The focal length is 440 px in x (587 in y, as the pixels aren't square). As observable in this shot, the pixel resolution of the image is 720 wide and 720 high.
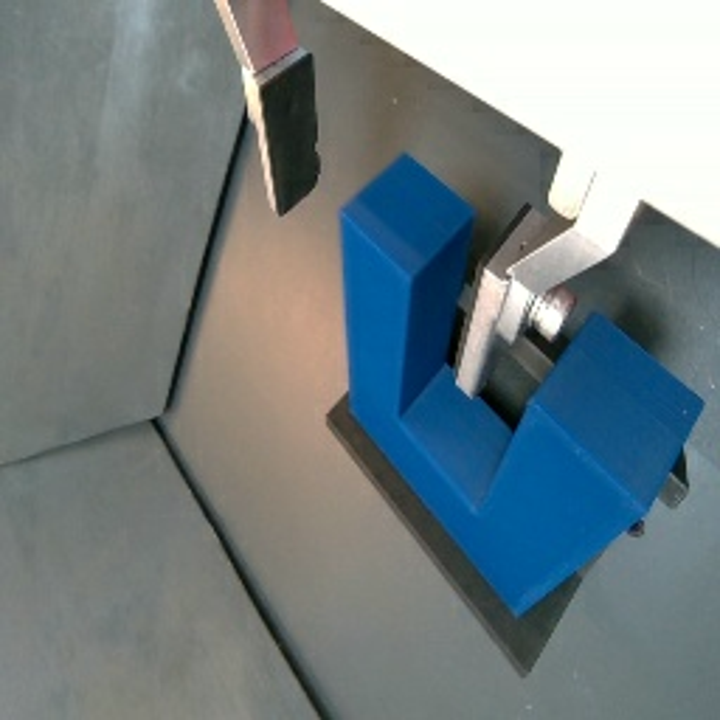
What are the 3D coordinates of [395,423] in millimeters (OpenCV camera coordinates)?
(18, 20, 182)

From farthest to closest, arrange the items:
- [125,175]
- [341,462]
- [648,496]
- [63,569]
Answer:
1. [63,569]
2. [125,175]
3. [341,462]
4. [648,496]

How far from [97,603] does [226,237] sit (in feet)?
0.730

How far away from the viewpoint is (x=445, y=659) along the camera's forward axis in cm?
23.4

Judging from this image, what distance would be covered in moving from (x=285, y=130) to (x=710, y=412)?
6.79 inches

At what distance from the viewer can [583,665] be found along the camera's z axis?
19.4 cm

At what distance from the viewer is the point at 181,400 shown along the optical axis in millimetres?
356

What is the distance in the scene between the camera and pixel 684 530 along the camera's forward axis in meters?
0.169

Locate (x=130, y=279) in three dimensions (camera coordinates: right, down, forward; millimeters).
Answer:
(-159, -43, 313)

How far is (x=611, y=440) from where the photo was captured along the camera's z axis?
10.2cm

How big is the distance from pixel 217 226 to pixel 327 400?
12.9cm

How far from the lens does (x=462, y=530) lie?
180 millimetres

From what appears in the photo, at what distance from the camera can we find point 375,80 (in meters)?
0.231

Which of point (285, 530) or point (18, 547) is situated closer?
point (285, 530)

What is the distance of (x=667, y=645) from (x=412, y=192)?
6.69 inches

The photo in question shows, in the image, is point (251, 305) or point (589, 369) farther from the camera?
point (251, 305)

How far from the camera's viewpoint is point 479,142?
0.665 feet

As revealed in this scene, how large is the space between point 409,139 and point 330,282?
75mm

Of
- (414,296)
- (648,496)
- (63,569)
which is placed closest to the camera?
(648,496)

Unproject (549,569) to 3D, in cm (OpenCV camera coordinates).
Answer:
(6.3, 5.1, 14.0)

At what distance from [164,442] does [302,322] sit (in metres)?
0.176

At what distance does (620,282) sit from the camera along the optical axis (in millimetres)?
175

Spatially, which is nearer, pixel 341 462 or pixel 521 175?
pixel 521 175
